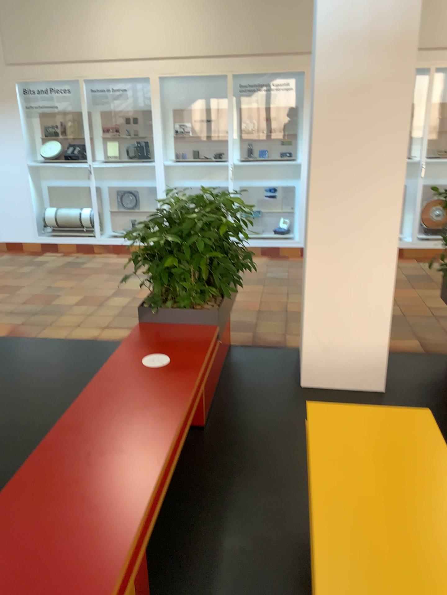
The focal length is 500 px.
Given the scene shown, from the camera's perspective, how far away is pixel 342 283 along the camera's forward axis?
9.41 feet

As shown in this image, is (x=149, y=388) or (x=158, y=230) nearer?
(x=149, y=388)

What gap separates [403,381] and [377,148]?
147cm

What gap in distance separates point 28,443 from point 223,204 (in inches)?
70.4

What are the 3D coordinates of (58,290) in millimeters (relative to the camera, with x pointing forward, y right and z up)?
(4910, -1629, 4)

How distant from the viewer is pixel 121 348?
2.63 meters

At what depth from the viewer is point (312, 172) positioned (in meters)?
2.70

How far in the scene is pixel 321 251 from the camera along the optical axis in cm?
284

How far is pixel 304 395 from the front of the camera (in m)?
3.03

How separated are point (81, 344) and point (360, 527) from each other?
9.16 ft

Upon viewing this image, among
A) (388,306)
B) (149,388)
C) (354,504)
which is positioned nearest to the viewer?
(354,504)

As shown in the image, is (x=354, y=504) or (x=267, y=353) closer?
(x=354, y=504)

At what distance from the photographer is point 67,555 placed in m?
1.37

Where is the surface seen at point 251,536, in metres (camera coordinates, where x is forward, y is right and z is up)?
(1.99, 0.12, -0.99)

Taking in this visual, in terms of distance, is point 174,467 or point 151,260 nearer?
point 174,467

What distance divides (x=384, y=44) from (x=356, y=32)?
15 centimetres

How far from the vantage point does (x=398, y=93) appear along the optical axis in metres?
2.49

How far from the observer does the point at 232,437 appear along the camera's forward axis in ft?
8.62

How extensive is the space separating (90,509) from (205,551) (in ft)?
2.04

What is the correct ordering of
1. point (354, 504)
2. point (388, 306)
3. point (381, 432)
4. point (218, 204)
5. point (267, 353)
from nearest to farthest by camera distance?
point (354, 504)
point (381, 432)
point (388, 306)
point (218, 204)
point (267, 353)

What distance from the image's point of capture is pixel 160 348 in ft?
8.69

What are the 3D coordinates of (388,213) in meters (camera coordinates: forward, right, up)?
(2.69, 0.90, 0.42)

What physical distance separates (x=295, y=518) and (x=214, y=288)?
1423mm
